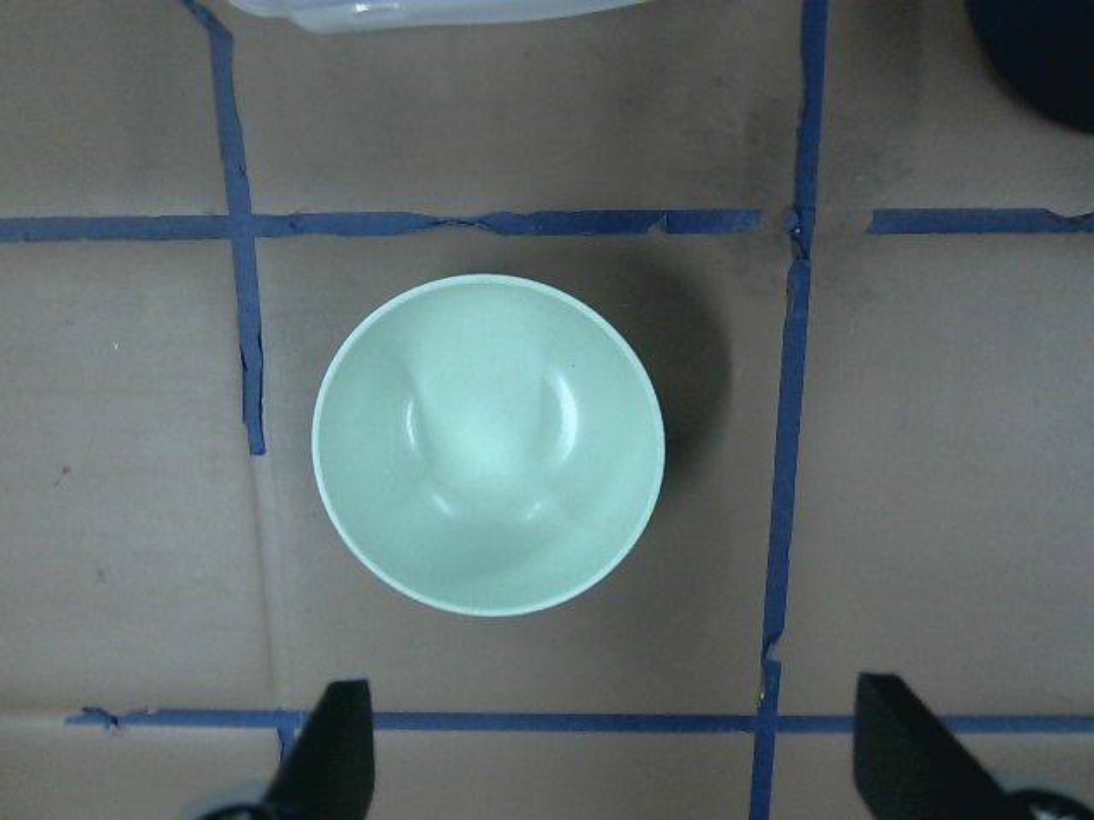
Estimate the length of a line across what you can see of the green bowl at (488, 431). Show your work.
Physical span ≈ 13.5 cm
Edges: (313, 445), (664, 445)
Apparent span = 664 - 313 = 351 px
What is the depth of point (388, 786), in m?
0.403
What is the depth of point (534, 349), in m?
0.342
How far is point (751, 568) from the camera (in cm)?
37.0
